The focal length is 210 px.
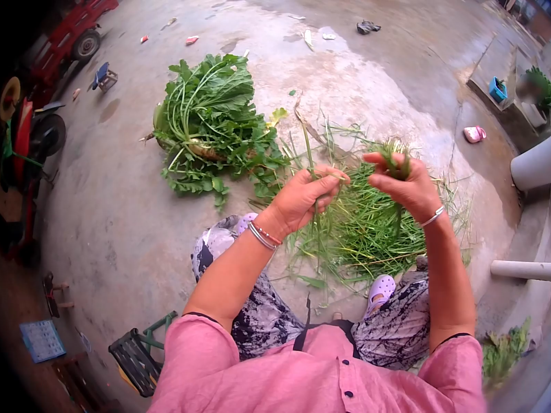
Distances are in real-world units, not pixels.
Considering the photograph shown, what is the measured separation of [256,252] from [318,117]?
2.491 ft

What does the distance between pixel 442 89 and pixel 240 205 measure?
1.327m

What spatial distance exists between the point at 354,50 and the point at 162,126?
3.698 ft

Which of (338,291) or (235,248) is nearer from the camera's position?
(235,248)

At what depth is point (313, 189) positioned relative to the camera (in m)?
0.292

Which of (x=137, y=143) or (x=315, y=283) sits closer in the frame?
(x=315, y=283)

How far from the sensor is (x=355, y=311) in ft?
2.376

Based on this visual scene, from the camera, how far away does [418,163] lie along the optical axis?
230 millimetres

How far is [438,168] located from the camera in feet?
2.512

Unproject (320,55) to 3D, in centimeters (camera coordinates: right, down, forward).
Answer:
(23.4, -87.0, 97.6)

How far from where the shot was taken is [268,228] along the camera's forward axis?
0.303 metres

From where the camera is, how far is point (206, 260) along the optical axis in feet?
1.131

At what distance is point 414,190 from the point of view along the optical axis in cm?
23.2

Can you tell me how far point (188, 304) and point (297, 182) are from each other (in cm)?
26.2

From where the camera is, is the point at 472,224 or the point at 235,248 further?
the point at 472,224

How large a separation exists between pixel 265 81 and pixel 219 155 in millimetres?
513

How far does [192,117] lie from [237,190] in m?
0.359

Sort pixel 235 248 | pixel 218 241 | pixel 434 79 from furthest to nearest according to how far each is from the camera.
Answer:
pixel 434 79 > pixel 218 241 > pixel 235 248

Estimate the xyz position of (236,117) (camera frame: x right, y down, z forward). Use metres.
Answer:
(-0.162, -0.354, 0.790)

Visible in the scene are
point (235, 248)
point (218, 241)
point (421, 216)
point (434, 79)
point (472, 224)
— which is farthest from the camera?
point (434, 79)

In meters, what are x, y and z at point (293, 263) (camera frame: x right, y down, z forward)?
(0.064, 0.212, 0.767)

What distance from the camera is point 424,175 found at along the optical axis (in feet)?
0.753

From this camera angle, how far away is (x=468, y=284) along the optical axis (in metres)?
0.200
